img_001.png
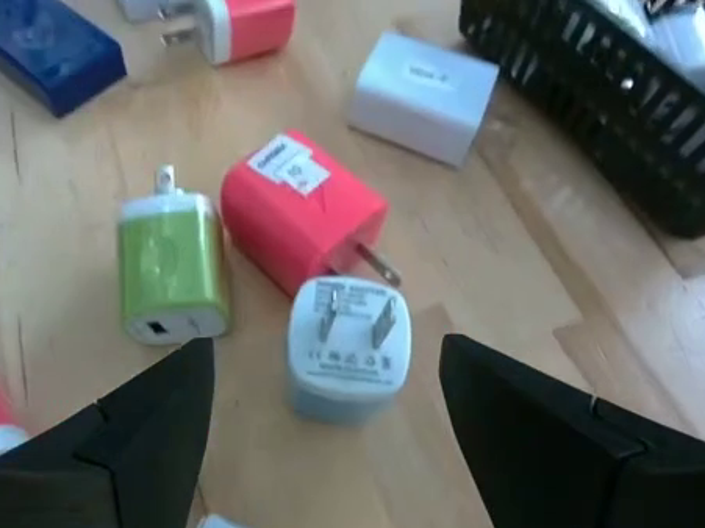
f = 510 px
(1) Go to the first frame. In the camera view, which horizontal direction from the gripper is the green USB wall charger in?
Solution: left
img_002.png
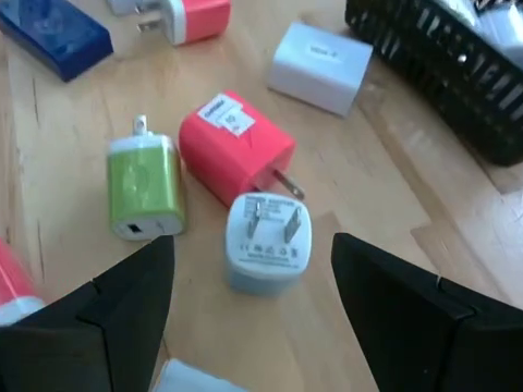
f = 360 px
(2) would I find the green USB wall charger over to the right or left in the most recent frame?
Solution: left
